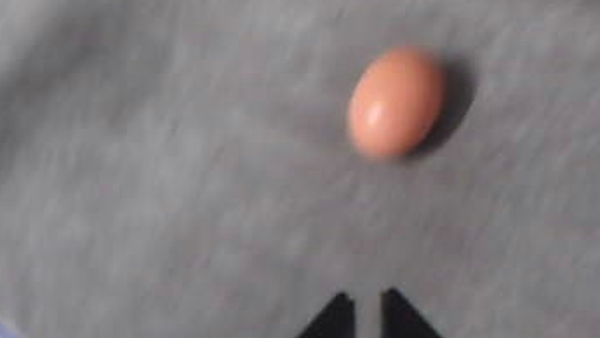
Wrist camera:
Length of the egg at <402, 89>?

Roughly 6.1 cm.

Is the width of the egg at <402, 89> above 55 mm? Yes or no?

No

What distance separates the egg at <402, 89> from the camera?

Close to 37.8 cm.

